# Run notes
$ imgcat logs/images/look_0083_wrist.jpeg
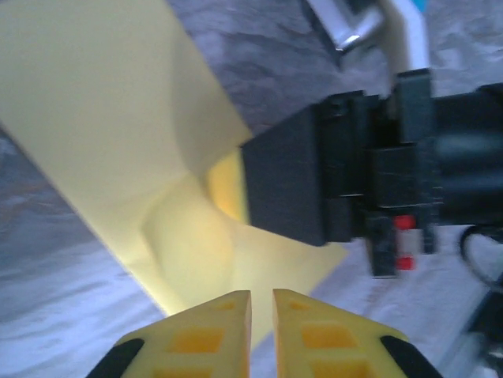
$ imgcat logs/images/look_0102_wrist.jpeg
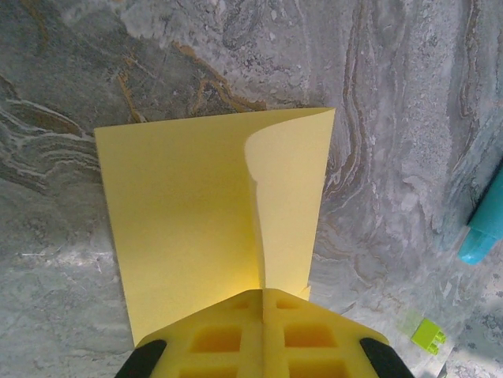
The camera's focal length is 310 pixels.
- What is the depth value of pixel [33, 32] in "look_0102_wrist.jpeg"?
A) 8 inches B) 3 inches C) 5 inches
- B) 3 inches
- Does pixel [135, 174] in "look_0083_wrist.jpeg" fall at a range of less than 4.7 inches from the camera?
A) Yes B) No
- B) No
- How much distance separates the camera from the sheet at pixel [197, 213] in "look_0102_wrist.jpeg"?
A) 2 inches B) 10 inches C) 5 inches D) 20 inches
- C) 5 inches
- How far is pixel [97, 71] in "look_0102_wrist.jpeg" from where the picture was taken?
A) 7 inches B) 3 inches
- B) 3 inches
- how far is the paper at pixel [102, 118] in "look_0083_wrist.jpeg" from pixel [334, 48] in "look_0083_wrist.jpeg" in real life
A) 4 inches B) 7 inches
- A) 4 inches
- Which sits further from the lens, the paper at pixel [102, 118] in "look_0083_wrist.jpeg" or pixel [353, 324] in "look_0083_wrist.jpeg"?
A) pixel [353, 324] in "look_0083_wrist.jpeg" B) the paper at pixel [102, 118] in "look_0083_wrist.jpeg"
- B) the paper at pixel [102, 118] in "look_0083_wrist.jpeg"
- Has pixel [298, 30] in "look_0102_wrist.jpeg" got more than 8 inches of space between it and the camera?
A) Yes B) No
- B) No
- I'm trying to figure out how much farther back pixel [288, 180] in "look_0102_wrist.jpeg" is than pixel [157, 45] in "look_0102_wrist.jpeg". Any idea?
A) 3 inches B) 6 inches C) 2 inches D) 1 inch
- C) 2 inches
